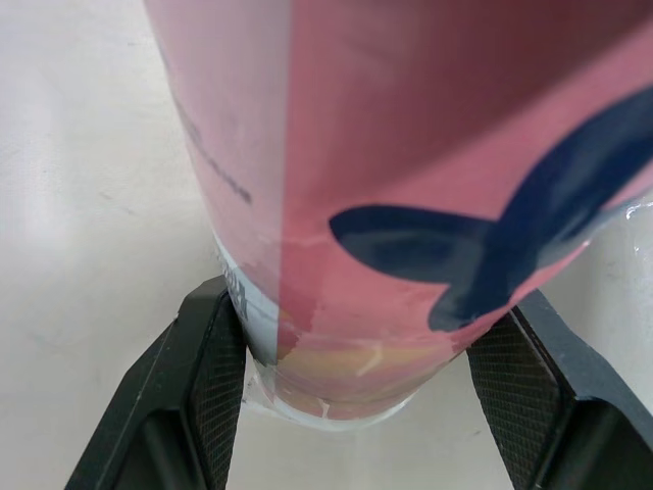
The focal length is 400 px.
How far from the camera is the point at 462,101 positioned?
0.145 ft

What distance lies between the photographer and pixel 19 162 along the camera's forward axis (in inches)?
4.59

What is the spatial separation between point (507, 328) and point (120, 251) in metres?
0.104

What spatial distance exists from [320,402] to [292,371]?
0.015 metres

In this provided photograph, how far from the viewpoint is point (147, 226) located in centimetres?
11.8

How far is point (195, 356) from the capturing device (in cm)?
6.4

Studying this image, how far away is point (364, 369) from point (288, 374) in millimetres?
18

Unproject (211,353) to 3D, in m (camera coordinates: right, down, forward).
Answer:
(-0.020, 0.018, 0.067)

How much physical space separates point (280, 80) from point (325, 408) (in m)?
0.070

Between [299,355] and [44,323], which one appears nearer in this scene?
[299,355]

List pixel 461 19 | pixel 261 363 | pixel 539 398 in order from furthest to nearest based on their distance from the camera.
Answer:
pixel 261 363, pixel 539 398, pixel 461 19

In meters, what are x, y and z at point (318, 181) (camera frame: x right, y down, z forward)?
(-0.001, -0.008, 0.051)

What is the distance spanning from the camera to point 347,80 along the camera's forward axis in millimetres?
43

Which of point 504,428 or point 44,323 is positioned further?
point 44,323

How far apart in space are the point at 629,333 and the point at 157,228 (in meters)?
0.155

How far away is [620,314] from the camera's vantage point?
0.435 ft

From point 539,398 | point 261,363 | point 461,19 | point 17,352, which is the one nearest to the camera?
point 461,19

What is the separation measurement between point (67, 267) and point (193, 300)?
63 millimetres

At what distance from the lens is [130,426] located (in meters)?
0.058

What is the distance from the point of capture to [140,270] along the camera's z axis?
0.379ft

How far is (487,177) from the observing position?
0.051m

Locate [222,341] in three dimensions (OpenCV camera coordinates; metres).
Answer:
(-0.019, 0.017, 0.073)
